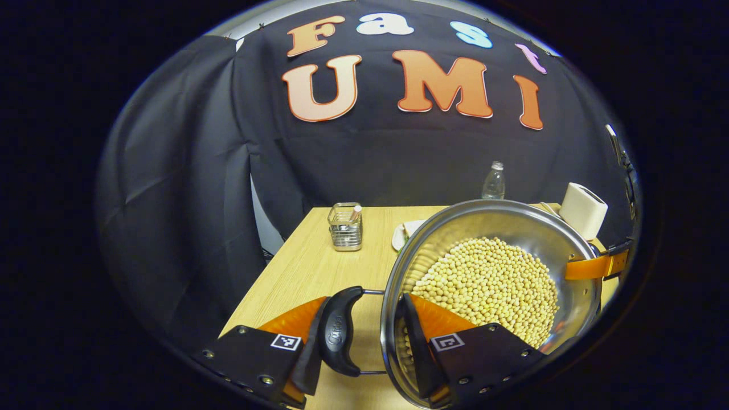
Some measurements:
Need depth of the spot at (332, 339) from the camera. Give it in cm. 8.0 cm
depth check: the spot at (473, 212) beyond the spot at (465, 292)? yep
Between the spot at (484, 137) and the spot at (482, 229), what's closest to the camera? the spot at (482, 229)
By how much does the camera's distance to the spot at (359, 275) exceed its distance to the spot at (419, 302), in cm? 24.2 cm
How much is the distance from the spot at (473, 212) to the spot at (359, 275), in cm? 26.5 cm
